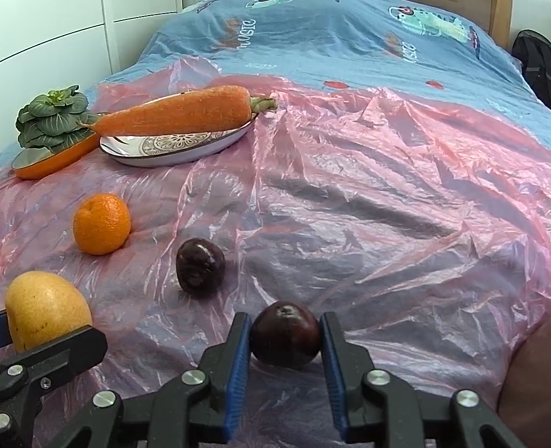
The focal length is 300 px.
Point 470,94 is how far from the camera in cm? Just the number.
50.8
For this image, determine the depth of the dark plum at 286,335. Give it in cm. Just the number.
10.0
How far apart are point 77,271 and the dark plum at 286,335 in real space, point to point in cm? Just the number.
15.6
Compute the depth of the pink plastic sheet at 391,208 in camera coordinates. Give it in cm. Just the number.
17.9
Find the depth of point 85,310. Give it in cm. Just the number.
11.9
